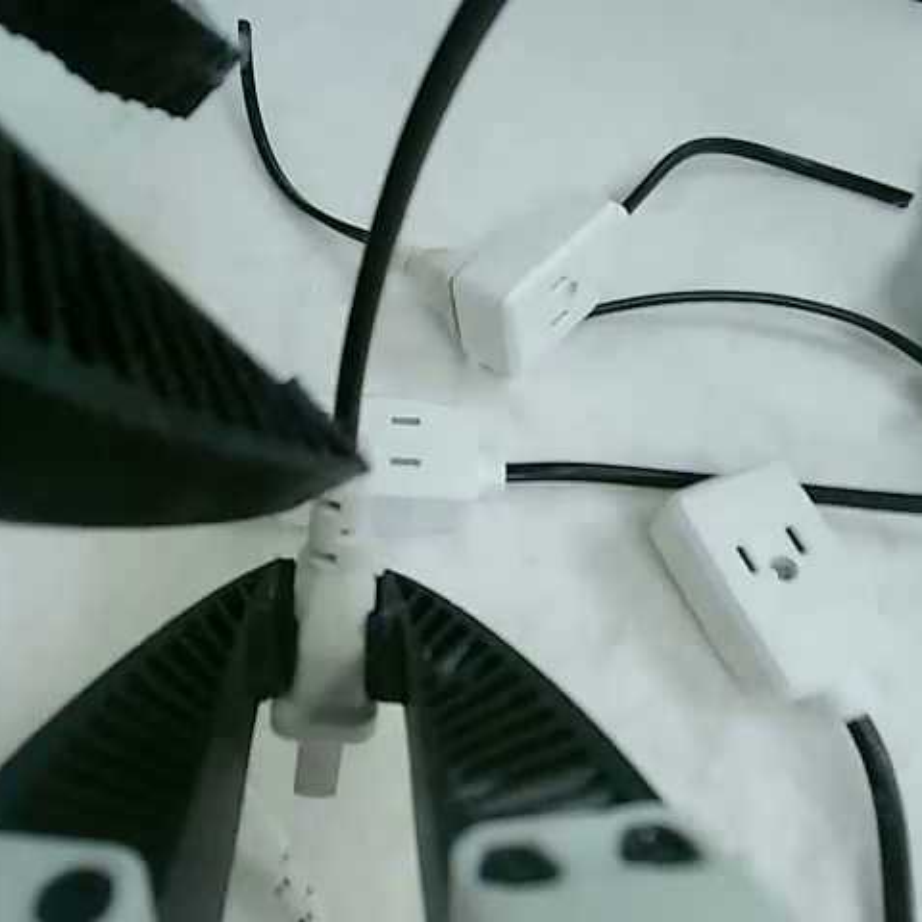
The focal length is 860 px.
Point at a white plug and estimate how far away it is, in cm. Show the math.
Pixel: (753, 558)
Edge pixels: (711, 644), (841, 552)
Size in the image = √((841 − 711)² + (644 − 552)²) = 159 px
True size ≈ 3.3 cm
Depth = focal length × true size / size in the image = 860 × 3.3 / 159 = 17.8 cm
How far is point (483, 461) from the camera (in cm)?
21.9
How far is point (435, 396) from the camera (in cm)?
23.1
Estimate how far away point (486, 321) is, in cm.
21.7
